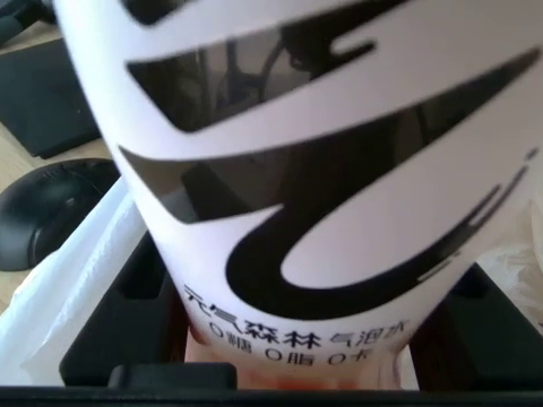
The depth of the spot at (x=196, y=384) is 6.2 centimeters.
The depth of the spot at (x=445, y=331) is 7.8 centimeters.
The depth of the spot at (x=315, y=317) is 6.0 centimeters.
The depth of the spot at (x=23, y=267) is 18.9 centimeters.
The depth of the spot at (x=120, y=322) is 7.5 centimeters.
